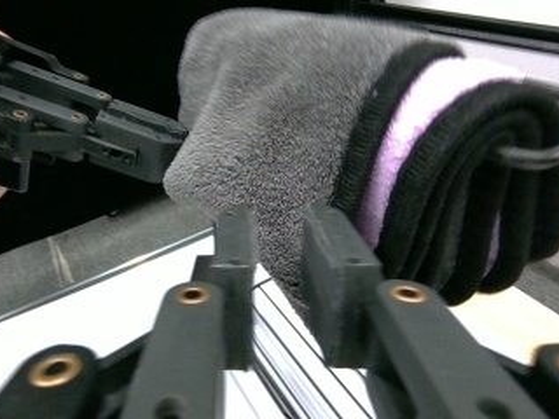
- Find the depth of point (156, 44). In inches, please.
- 43.6 inches
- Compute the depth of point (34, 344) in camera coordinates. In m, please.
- 0.346 meters
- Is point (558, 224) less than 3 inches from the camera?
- No
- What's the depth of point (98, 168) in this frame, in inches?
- 48.8 inches
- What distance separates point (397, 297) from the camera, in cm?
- 7.0 centimeters
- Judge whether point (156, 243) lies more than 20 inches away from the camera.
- Yes
